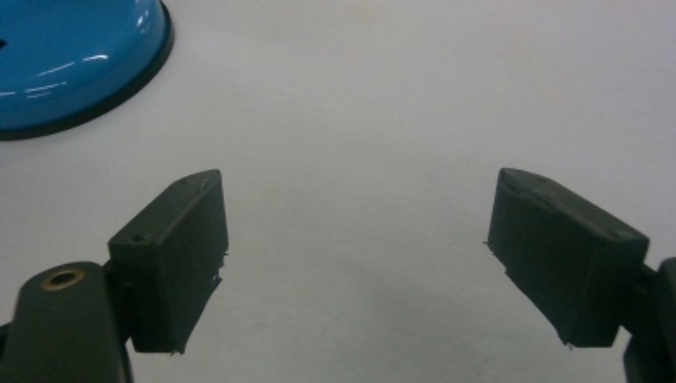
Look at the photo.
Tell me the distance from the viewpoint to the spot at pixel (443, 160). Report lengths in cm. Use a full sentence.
Looking through the camera, the spot at pixel (443, 160) is about 17.3 cm away.

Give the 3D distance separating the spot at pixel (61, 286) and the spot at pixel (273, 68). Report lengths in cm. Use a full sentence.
As the crow flies, the spot at pixel (61, 286) to the spot at pixel (273, 68) is 17.6 cm.

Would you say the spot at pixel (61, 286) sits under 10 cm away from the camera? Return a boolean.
true

